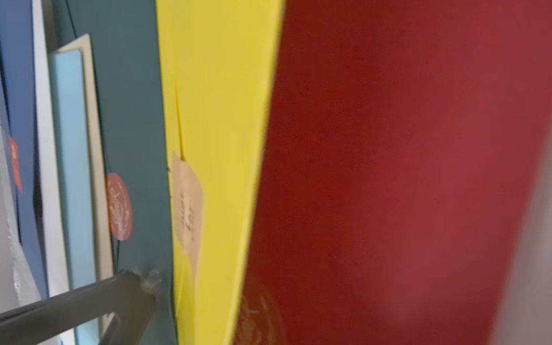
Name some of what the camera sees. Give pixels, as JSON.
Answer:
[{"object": "yellow envelope", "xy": [218, 58]}, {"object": "red envelope", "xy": [388, 169]}]

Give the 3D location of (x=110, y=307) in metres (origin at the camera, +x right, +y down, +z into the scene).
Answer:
(-0.067, 0.051, 0.128)

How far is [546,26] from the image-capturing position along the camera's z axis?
62mm

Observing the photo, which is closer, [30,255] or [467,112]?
[467,112]

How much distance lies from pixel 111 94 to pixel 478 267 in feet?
0.45

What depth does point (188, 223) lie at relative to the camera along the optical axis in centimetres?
9.8

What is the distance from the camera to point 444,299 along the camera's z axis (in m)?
0.07

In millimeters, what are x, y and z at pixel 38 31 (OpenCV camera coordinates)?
(-127, -71, 177)

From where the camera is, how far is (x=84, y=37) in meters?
0.15

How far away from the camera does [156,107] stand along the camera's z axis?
0.405 ft

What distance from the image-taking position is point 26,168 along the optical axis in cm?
22.2

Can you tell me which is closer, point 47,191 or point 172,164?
point 172,164

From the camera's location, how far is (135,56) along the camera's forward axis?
0.13m

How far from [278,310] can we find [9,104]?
257 millimetres

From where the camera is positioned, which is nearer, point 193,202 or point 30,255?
point 193,202

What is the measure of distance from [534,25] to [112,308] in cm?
13.9

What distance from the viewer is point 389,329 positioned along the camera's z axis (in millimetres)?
79

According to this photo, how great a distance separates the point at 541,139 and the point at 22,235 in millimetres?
356
